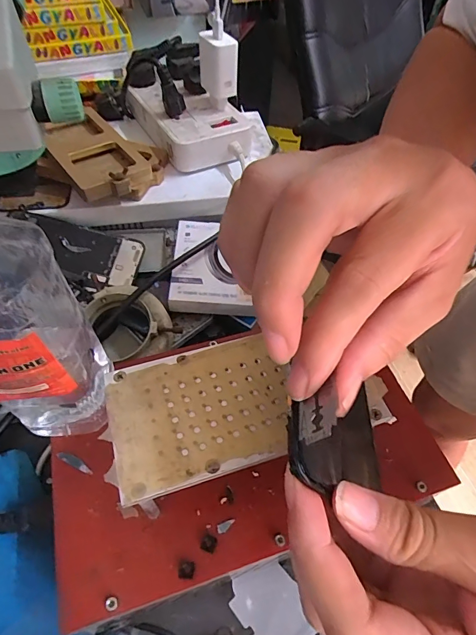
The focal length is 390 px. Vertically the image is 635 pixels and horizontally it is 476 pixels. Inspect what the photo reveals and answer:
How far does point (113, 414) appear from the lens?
0.761 ft

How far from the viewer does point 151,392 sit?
24.1cm

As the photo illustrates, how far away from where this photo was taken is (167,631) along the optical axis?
0.909 ft

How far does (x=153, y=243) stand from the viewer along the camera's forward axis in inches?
18.02

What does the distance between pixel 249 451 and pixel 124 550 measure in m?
0.100

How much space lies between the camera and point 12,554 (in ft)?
0.906

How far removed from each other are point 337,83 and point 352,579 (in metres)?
1.178

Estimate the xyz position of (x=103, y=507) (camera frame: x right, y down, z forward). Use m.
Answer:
(-0.085, 0.121, 0.250)

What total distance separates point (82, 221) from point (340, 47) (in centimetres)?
89.3

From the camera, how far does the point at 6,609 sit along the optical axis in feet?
0.843

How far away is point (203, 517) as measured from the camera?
24.9cm

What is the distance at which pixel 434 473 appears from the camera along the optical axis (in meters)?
0.268

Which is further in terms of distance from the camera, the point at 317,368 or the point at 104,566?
the point at 104,566

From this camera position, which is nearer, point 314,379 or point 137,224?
point 314,379

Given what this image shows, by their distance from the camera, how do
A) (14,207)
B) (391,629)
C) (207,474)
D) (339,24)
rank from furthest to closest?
(339,24) → (14,207) → (207,474) → (391,629)

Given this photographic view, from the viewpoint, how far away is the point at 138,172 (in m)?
0.425

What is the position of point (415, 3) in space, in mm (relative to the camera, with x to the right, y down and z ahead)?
(488, -864, 1086)

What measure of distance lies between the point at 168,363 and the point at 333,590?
0.507 feet

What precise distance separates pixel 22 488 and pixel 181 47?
553mm

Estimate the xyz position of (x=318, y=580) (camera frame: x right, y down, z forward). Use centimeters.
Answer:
(2.8, 9.0, 13.6)

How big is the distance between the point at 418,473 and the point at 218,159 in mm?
388

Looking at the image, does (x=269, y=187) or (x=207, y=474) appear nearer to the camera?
(x=269, y=187)

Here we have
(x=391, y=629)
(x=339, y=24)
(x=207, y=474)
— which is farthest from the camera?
(x=339, y=24)
